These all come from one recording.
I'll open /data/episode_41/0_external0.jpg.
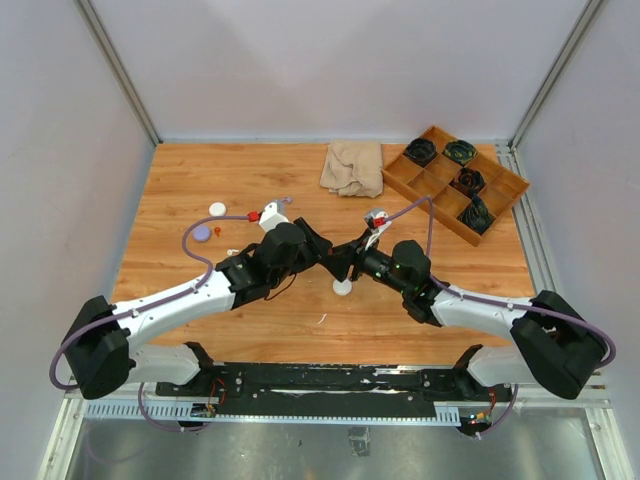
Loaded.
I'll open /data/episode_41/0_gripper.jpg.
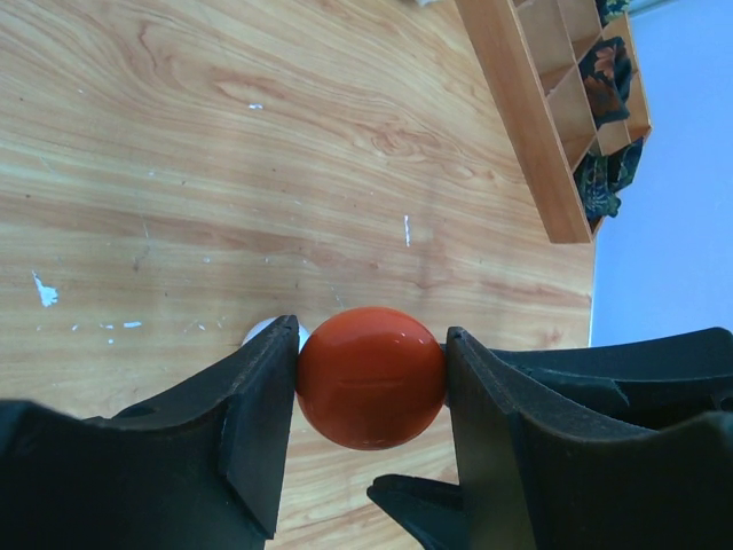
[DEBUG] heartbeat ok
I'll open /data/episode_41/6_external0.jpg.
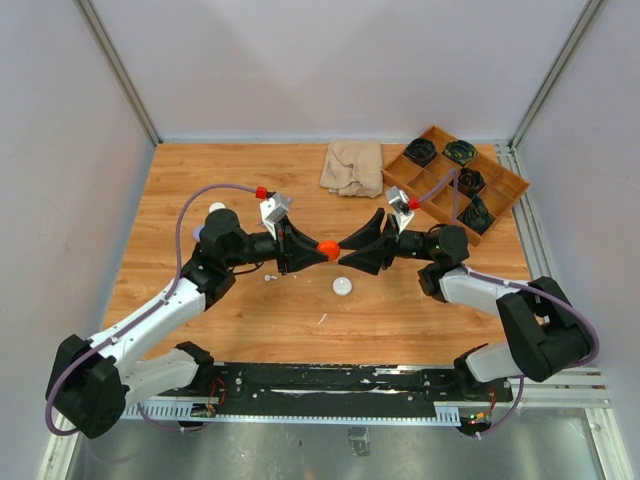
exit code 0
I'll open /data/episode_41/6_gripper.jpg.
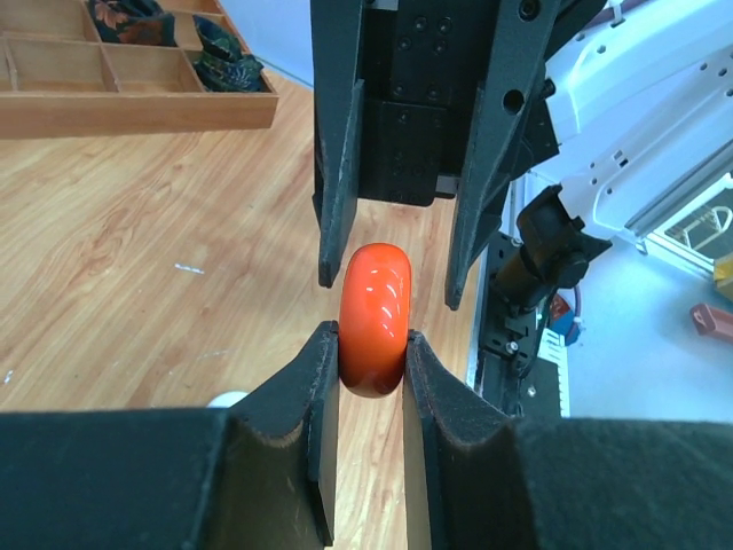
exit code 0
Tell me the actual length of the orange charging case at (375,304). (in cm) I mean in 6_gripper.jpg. 4.5 cm
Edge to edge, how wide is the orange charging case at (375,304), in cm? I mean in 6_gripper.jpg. 1.9 cm
